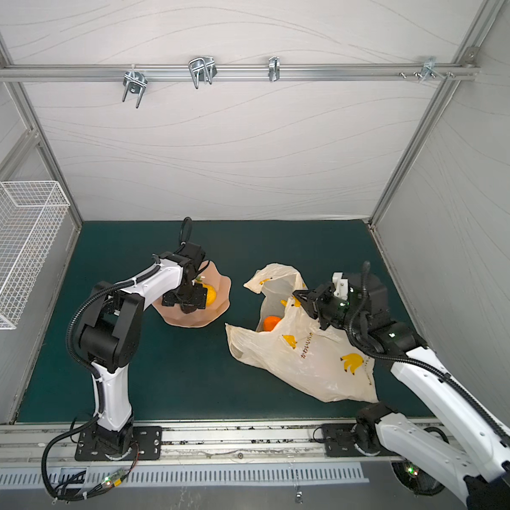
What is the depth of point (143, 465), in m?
0.73
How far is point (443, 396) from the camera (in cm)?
47.0
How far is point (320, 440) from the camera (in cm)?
76.1
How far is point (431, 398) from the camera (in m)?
0.49
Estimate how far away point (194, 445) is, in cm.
76.0
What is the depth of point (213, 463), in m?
0.73
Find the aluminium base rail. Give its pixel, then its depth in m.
(5, 443), 0.762 m
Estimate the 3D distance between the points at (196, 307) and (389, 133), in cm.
82.6
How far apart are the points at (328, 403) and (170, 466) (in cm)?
41.0
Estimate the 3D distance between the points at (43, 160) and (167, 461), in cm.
95.8
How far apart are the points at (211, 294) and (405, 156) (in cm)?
80.0
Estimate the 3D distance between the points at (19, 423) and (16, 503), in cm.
17.1
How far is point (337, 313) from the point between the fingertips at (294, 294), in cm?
14.0
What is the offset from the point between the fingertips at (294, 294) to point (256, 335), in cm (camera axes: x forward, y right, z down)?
-5.6, -10.2, 9.0
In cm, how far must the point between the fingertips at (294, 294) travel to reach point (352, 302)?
18.9
